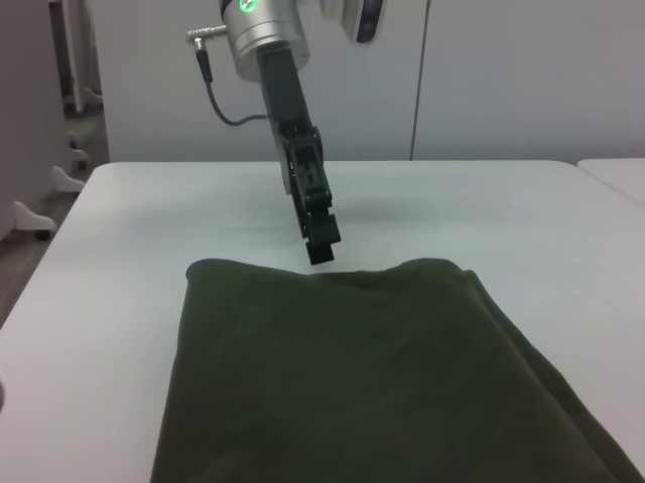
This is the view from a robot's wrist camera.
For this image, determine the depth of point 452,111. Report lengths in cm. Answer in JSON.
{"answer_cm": 82.3}
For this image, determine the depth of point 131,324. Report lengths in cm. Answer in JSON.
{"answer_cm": 42.0}
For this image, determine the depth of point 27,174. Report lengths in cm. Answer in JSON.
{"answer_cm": 225.2}
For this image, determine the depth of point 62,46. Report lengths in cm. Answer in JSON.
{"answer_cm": 328.6}
